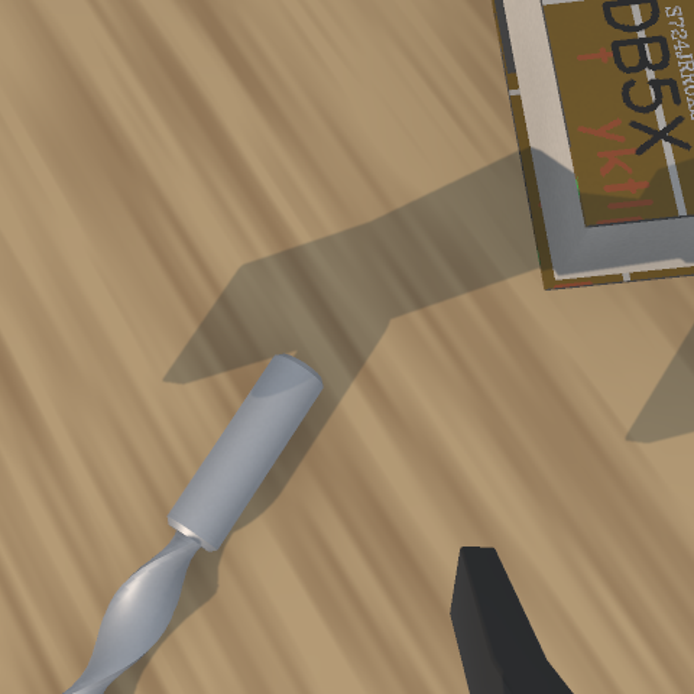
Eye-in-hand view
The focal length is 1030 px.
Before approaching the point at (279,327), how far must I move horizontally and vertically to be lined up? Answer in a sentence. Move the gripper 1.8 cm to the right and 1.4 cm up.
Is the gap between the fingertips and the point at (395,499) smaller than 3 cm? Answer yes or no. No.
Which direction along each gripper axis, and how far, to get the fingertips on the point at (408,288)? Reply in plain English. Roughly 4.1 cm to the right, 2.0 cm up and 5.6 cm forward.
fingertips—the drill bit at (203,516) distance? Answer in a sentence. The gap is 2.2 cm.
